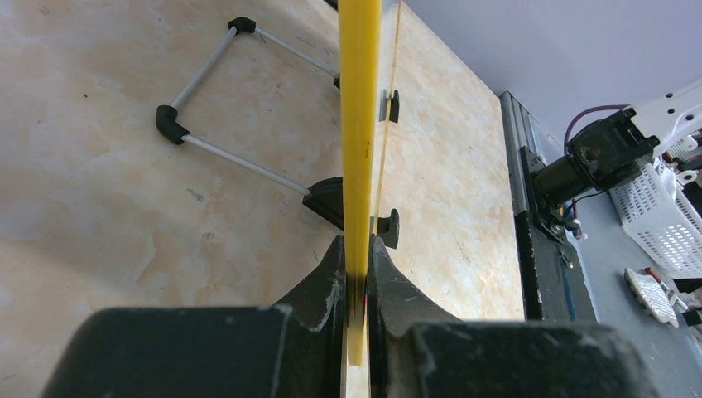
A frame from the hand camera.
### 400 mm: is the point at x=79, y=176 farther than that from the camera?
No.

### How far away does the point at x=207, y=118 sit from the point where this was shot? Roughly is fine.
Looks like 24 cm.

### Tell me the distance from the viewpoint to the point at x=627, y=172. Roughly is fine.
Roughly 46 cm.

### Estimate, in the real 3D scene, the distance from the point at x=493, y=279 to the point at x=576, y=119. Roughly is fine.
I'd say 62 cm.

